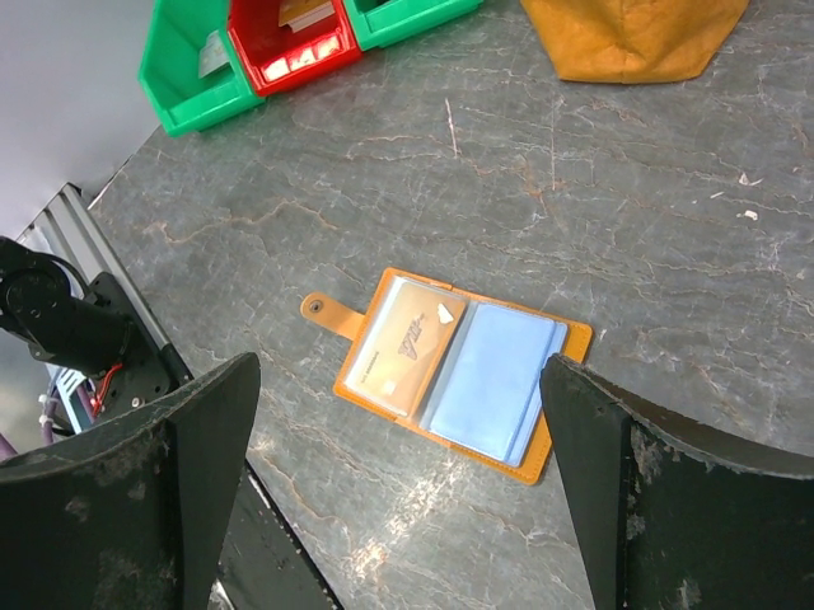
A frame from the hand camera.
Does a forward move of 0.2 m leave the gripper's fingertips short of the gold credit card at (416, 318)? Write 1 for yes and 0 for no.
0
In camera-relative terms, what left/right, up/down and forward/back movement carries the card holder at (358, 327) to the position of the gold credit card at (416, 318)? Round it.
right: 0.04 m, then up: 0.01 m, then back: 0.03 m
